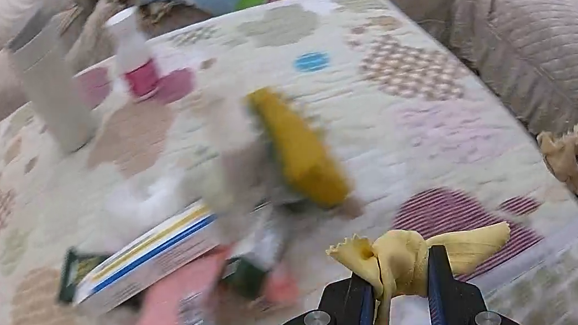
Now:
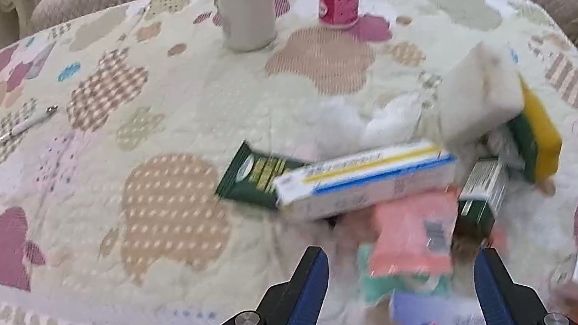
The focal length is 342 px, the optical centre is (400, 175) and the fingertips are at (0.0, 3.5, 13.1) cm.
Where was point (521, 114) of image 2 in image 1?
[273, 144]
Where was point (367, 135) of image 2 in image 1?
[144, 215]
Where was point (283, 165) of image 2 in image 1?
[96, 262]
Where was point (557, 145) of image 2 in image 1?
[316, 166]
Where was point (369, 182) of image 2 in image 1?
[133, 270]
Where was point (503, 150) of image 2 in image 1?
[274, 188]
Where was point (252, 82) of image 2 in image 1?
[78, 181]
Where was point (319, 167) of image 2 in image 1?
[107, 261]
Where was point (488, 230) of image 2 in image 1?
[261, 284]
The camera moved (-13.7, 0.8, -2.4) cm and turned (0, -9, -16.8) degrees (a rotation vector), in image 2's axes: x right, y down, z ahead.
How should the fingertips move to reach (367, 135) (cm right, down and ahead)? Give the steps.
Match in image 1: (144, 215)
Lens distortion: too large to triangulate
Depth by eye ≈ 25.4 cm
Right of the camera = (x - centre x) · depth / focal length = (367 - 400) · 25.4 / 342 = -2.5 cm
Down from the camera = (y - centre y) · depth / focal length = (135 - 175) · 25.4 / 342 = -3.0 cm
From the fingertips = (right, down, depth) - fingertips = (-2.5, -3.0, 25.4) - (0.0, 3.5, 13.1) = (-2.5, -6.5, 12.3) cm
Would the fingertips close on that exact spot? no
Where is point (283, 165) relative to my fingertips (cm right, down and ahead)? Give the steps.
Match in image 1: (96, 262)
Lens distortion: too large to triangulate
Depth by eye ≈ 24.8 cm
Right of the camera ≈ -8.8 cm
Down from the camera ≈ -0.7 cm
From the fingertips = (right, down, depth) - fingertips = (-8.8, -0.7, 24.8) - (0.0, 3.5, 13.1) = (-8.8, -4.2, 11.7) cm
Would the fingertips close on that exact spot? no
